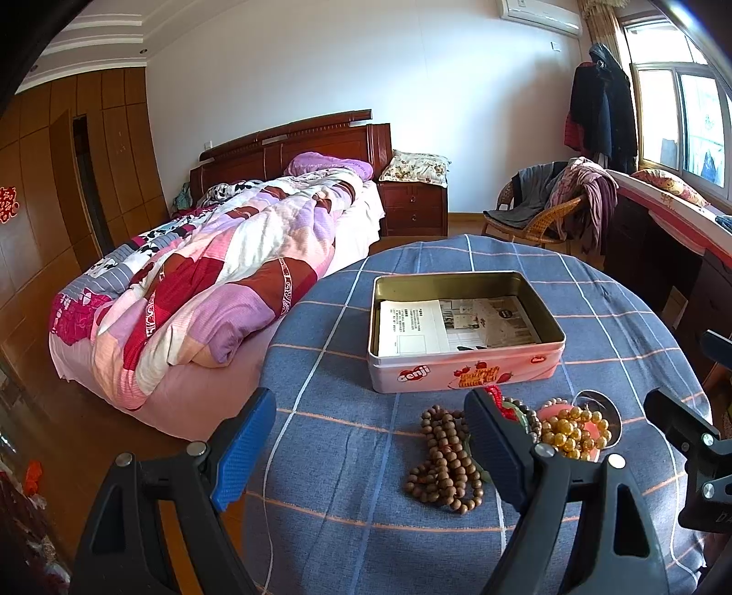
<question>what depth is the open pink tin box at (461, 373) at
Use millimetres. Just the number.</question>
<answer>248</answer>
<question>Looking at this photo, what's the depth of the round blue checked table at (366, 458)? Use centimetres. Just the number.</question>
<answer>20.4</answer>
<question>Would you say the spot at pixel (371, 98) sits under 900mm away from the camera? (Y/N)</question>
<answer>N</answer>
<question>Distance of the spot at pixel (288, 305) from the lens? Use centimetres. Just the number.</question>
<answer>63.1</answer>
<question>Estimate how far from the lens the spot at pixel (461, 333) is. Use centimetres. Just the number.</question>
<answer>32.4</answer>
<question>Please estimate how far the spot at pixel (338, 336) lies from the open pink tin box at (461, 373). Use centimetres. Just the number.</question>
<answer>15.4</answer>
